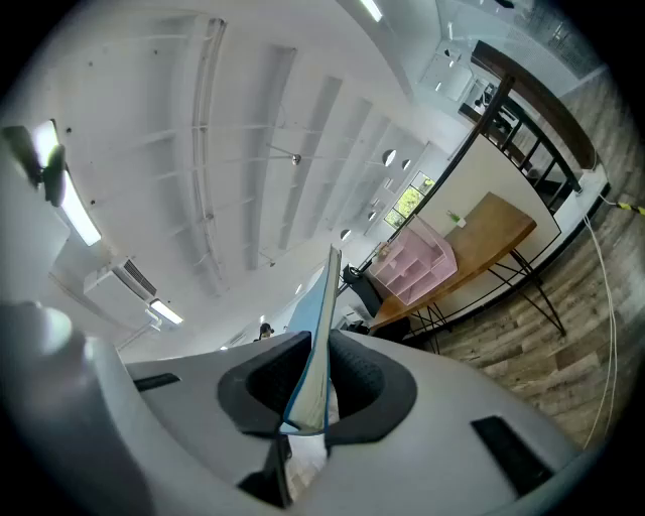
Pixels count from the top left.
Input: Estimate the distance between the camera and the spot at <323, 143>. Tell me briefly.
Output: 10.5ft, roughly.
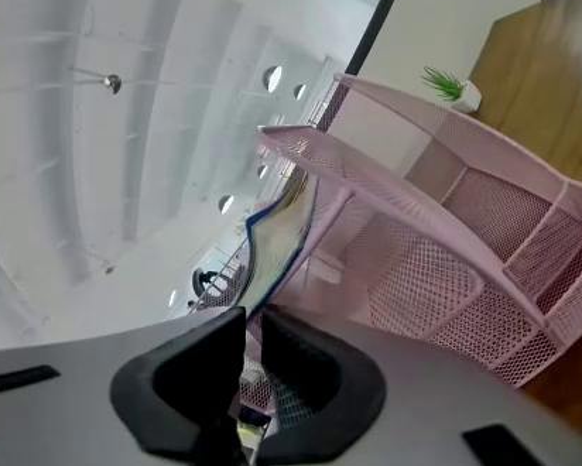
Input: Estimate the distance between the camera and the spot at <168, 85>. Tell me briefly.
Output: 8.2ft, roughly.
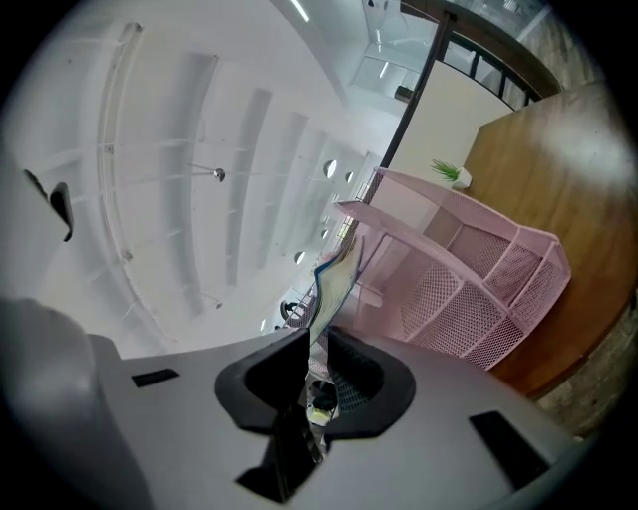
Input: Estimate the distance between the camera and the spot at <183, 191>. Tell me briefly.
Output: 6.2ft, roughly.
